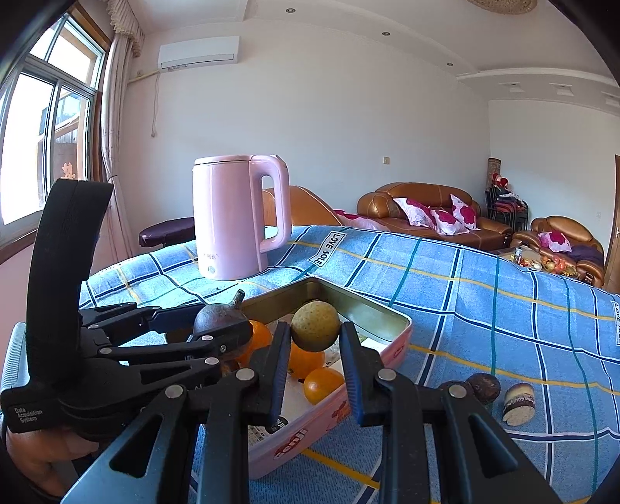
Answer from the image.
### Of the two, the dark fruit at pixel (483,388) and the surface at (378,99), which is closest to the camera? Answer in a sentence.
For the dark fruit at pixel (483,388) versus the surface at (378,99), closer to the camera is the dark fruit at pixel (483,388).

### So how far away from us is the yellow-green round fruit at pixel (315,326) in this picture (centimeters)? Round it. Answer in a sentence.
From the viewpoint of this photo, the yellow-green round fruit at pixel (315,326) is 11 centimeters away.

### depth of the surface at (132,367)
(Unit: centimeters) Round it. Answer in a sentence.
The distance between the lens and the surface at (132,367) is 8 centimeters.

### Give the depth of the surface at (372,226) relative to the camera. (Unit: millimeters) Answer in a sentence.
Along the camera's viewing axis, the surface at (372,226) is 1476 millimeters out.

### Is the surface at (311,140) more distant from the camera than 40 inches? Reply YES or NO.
YES.

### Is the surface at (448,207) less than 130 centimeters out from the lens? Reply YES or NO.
NO.

